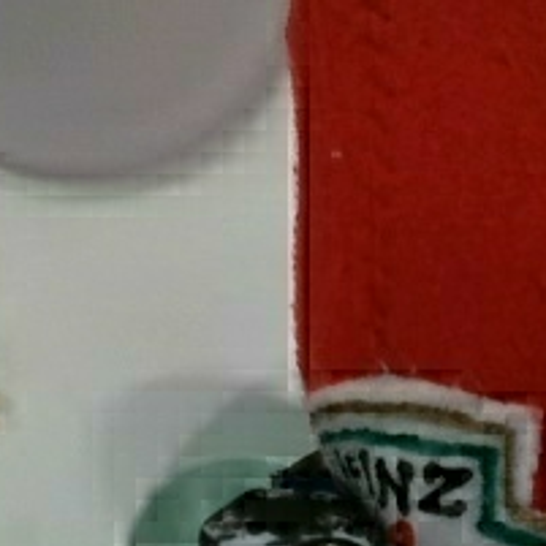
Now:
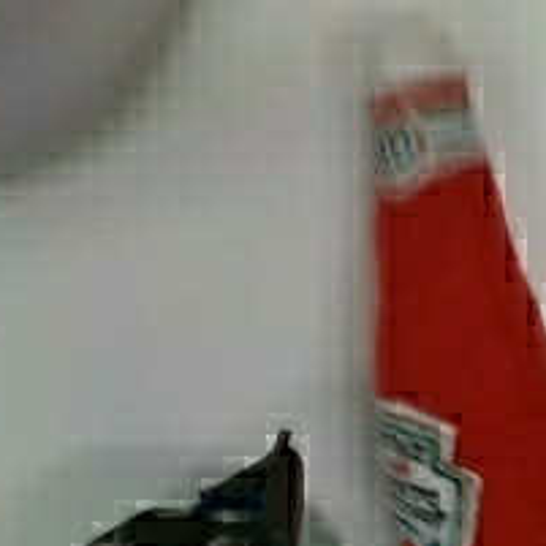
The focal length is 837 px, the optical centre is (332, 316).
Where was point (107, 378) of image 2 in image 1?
[162, 331]
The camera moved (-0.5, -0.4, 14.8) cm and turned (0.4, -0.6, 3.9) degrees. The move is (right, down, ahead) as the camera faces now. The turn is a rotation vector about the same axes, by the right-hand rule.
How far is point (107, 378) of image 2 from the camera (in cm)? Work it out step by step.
In image 1: (162, 331)
Lens distortion: small
Without the rotation = (162, 331) rotated by (-0.4, 0.6, -3.9) degrees = (173, 348)
Parallax in x = 173 - 107 = 66 px
Pixels from centre = 173 - 332 = -159 px
Depth = (focal length · move right - pixels from centre · move ahead) / parallax = (837 · (-0.5) - (-159) · 14.8) / 66 = (-418.5 - (-2353.2)) / 66 = 1934.7 / 66 = 29.3 cm
